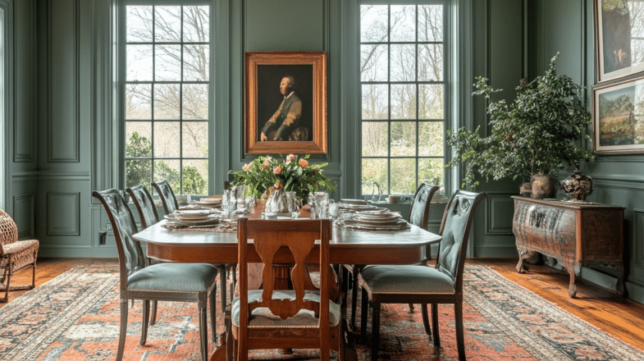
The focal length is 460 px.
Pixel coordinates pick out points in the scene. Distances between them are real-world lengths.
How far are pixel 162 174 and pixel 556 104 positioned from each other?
4241 mm

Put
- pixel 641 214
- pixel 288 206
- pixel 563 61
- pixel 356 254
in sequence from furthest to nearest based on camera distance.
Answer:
pixel 563 61
pixel 641 214
pixel 288 206
pixel 356 254

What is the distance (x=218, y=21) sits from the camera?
5.19 meters

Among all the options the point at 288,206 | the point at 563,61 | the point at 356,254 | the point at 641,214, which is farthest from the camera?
the point at 563,61

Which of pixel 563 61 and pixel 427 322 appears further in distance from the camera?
pixel 563 61

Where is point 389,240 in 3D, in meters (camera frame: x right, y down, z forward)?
(0.32, 0.29, 2.24)

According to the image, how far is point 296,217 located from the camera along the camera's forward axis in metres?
2.66

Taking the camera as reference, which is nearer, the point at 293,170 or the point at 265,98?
the point at 293,170

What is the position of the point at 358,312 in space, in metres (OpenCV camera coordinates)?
(0.28, 1.03, 3.67)

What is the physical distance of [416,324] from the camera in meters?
3.25

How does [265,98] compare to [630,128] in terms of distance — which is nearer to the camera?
[630,128]

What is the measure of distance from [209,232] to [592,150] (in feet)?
12.5

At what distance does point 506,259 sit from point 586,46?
2.40 meters

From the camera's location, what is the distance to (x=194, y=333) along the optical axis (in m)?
2.94

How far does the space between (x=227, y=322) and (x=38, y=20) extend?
4.67 metres

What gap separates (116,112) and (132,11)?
1237 millimetres

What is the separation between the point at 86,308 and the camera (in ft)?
11.0

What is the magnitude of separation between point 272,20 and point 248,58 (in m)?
0.52

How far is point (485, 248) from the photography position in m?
5.55

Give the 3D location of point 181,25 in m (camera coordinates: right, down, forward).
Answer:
(-1.69, -1.86, 5.38)

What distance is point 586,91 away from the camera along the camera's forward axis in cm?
460

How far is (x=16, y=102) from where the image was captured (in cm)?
470

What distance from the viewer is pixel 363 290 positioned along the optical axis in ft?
8.61
